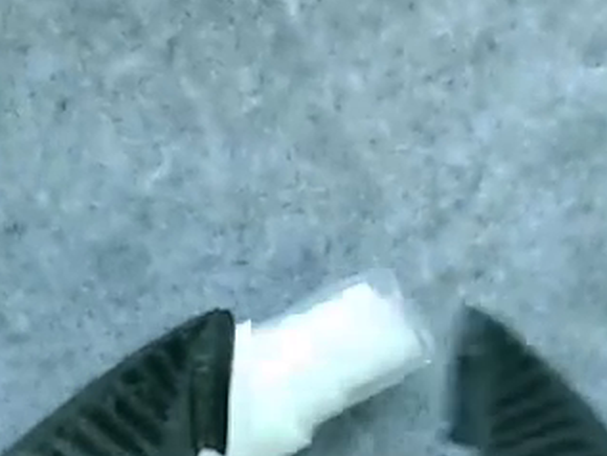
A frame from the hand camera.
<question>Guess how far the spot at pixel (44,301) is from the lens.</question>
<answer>Close to 160 millimetres.</answer>
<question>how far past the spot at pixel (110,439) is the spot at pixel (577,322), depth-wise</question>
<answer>It's 49 millimetres deeper.</answer>
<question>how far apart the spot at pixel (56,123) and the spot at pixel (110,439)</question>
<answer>They're about 87 millimetres apart.</answer>
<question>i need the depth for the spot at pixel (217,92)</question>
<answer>The camera is 156 millimetres from the spot at pixel (217,92).</answer>
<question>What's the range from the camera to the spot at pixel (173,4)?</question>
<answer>160 millimetres or so.</answer>
